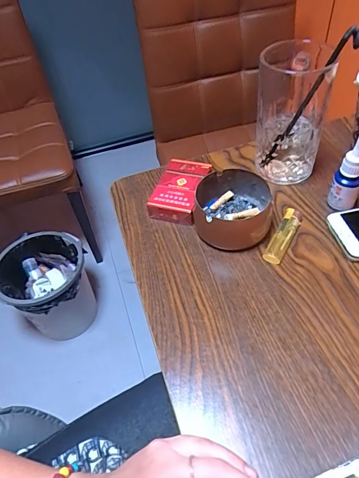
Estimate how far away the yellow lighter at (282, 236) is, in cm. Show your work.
Edges: (296, 210), (268, 263)
Actual size ≈ 6.6 cm
Apparent size = √((296 − 268)² + (263 − 210)²) = 60 px
Focal length ≈ 370 px
Distance = focal length × actual size / apparent size = 370 × 6.6 / 60 = 40.7 cm
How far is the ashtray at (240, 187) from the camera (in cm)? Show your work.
Edges: (232, 169), (232, 251)
Actual size ≈ 9.4 cm
Apparent size = 251 − 169 = 82 px
Distance = focal length × actual size / apparent size = 370 × 9.4 / 82 = 42.4 cm
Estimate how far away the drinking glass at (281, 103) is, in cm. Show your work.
Edges: (300, 39), (290, 184)
Actual size ≈ 17.8 cm
Apparent size = √((300 − 290)² + (184 − 39)²) = 145 px
Distance = focal length × actual size / apparent size = 370 × 17.8 / 145 = 45.4 cm
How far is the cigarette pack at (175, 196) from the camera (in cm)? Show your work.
Edges: (189, 160), (166, 221)
Actual size ≈ 8.2 cm
Apparent size = √((189 − 166)² + (221 − 160)²) = 65 px
Distance = focal length × actual size / apparent size = 370 × 8.2 / 65 = 46.7 cm
